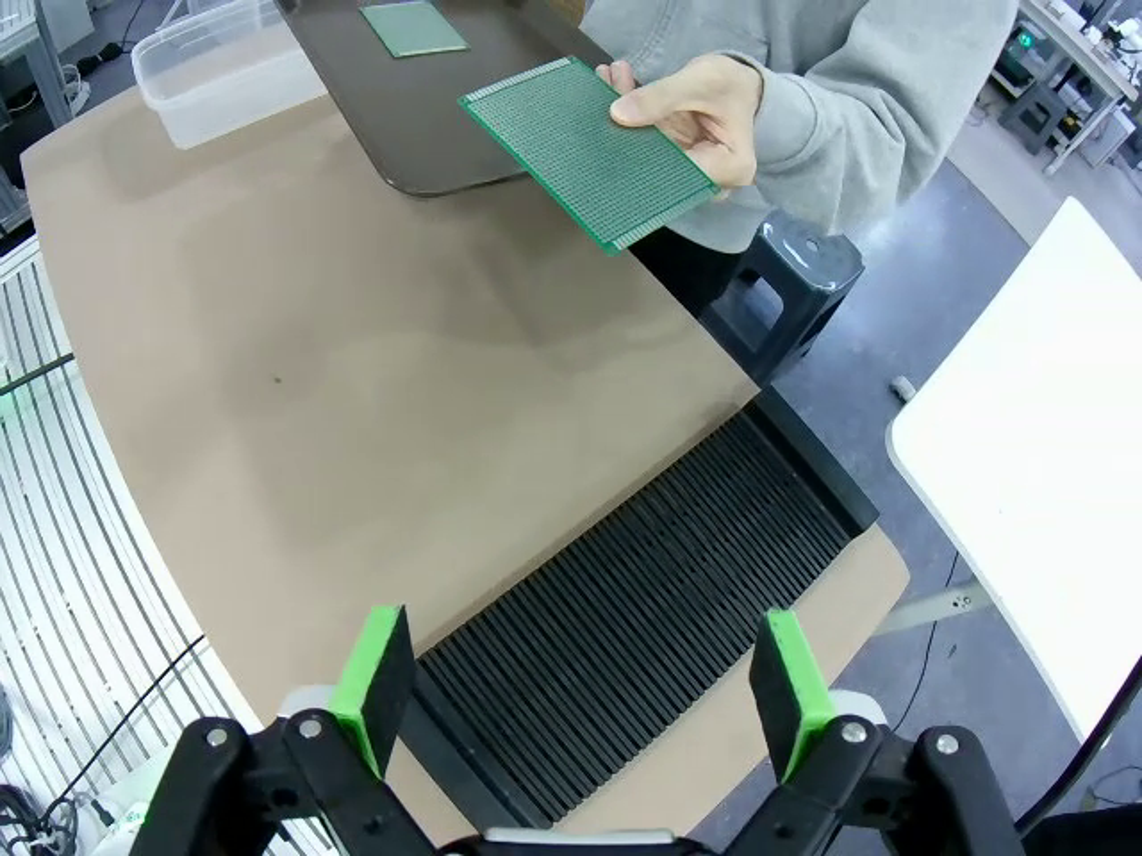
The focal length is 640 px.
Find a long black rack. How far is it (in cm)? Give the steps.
Pixel: (652, 598)
Opposite edges: (571, 542), (700, 697)
Size in pixels = sqrt((700 - 571)**2 + (697 - 542)**2) = 202 px
True size ~ 18.1 cm
Distance = focal length * true size / size in pixels = 640 * 18.1 / 202 = 57.3 cm
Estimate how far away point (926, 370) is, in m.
1.907
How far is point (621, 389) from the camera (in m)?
0.651
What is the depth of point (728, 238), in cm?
76.2
